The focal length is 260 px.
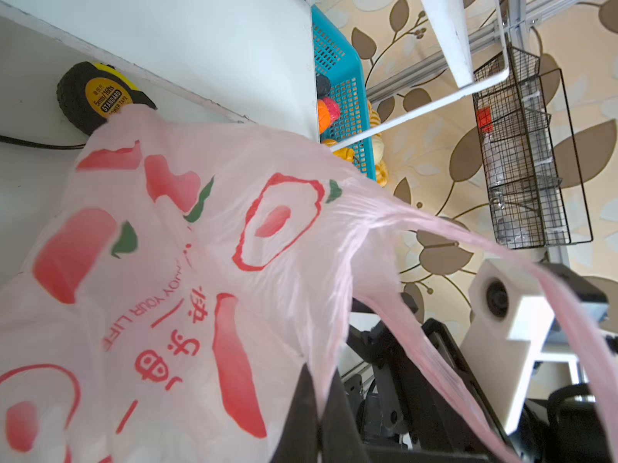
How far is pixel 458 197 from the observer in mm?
682

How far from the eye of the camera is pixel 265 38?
277 millimetres

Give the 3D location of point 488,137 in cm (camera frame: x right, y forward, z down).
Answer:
(38.9, 54.0, -19.0)

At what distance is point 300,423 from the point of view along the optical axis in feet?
0.216

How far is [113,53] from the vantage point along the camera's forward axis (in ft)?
0.557

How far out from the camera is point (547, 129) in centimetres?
54.0

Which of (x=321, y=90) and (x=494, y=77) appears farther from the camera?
(x=321, y=90)

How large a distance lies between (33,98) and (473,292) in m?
0.412

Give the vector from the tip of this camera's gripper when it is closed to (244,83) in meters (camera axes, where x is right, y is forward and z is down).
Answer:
(-0.064, 0.155, -0.183)

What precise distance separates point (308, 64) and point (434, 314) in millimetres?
663

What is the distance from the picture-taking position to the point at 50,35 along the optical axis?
154 millimetres

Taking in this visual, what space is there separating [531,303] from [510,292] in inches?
0.41

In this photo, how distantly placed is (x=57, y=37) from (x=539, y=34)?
33.86 inches

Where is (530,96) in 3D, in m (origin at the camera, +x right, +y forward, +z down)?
(0.495, 0.552, -0.283)

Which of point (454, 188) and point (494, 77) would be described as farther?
point (454, 188)

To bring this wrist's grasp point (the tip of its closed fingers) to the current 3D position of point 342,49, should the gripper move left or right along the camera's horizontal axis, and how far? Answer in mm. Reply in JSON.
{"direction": "right", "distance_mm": 71}

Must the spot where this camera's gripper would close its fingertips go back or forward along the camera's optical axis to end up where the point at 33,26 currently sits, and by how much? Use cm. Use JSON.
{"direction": "forward", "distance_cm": 5.4}

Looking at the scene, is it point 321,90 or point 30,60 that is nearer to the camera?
point 30,60

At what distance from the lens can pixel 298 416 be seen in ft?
0.224

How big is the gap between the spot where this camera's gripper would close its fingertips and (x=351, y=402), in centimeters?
49.3

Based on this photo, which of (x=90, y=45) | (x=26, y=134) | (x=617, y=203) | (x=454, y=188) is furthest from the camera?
(x=454, y=188)

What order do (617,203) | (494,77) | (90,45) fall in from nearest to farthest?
1. (90,45)
2. (494,77)
3. (617,203)

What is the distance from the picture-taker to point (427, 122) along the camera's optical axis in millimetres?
746

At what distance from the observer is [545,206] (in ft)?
1.746

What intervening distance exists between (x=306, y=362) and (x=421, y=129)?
818mm

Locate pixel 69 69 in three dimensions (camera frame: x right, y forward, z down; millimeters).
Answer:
(-252, 283, -160)

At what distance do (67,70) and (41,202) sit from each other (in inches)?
5.29
